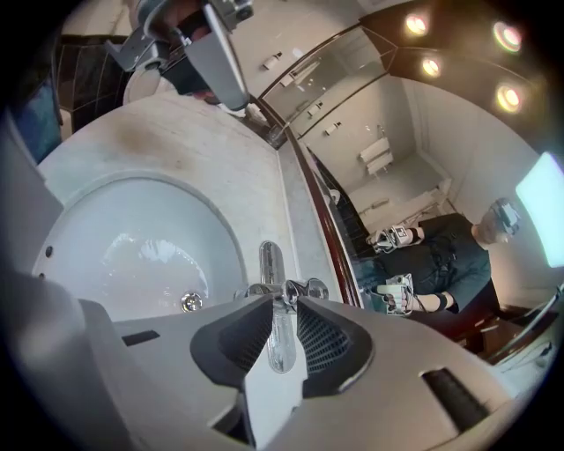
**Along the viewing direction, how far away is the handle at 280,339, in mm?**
203 millimetres

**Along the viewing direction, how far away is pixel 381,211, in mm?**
1425 millimetres

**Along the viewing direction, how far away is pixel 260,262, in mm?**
270 millimetres

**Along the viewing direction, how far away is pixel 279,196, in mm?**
466 millimetres

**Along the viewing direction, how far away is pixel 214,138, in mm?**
348 millimetres

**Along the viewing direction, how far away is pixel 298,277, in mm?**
325 millimetres

